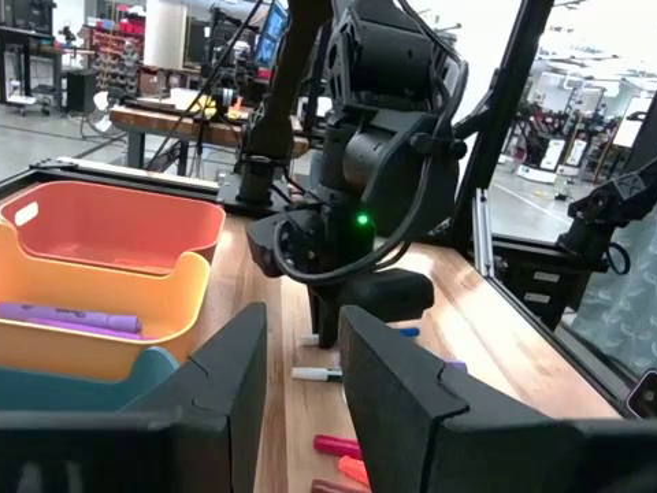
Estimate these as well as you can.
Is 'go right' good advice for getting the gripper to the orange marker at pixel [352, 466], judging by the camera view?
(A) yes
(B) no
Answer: A
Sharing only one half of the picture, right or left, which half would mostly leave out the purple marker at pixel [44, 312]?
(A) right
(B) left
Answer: A
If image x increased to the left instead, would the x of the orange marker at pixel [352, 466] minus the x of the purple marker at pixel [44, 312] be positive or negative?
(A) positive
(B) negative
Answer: B
